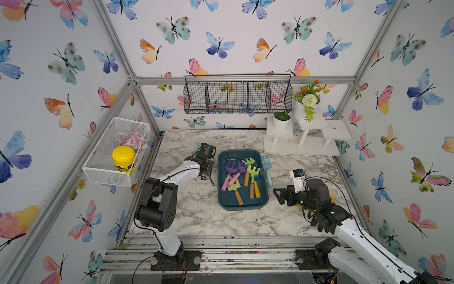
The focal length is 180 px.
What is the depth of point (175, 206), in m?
0.510
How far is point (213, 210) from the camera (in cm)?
89.2
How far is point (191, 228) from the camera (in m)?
0.844
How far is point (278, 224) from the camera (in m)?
0.853
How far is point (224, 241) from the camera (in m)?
0.822
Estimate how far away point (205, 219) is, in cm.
86.5
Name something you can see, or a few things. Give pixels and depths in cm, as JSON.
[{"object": "purple fork pink handle", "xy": [230, 170], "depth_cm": 103.4}, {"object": "teal plastic storage box", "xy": [228, 200], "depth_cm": 91.6}, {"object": "teal rake yellow handle", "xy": [257, 194], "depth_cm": 92.8}, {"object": "white tiered plant stand", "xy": [313, 138], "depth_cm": 121.5}, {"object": "purple rake pink handle", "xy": [241, 168], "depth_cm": 103.9}, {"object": "small white pot", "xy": [282, 119], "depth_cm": 97.3}]
